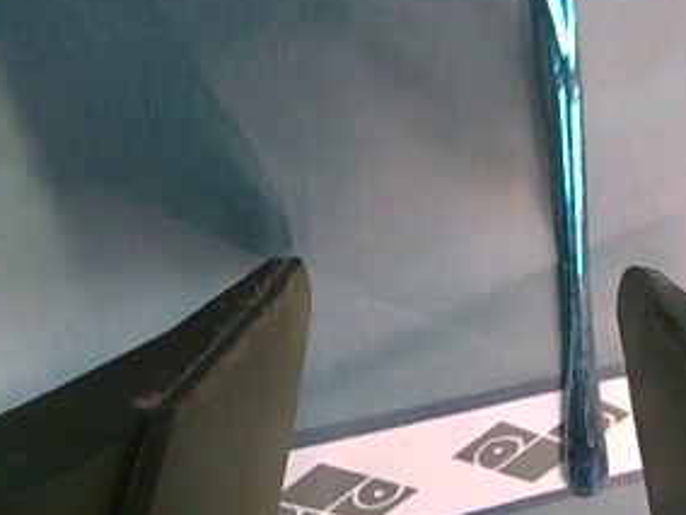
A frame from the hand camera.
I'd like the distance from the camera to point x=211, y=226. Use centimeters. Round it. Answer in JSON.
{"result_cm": 15}
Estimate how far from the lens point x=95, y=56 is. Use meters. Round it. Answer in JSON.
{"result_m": 0.12}
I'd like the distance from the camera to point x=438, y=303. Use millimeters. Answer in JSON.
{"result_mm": 175}
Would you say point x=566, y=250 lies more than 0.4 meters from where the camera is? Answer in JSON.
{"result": false}
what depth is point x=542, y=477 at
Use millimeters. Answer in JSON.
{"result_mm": 232}
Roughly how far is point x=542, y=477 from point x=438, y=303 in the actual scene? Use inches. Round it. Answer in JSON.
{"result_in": 3}
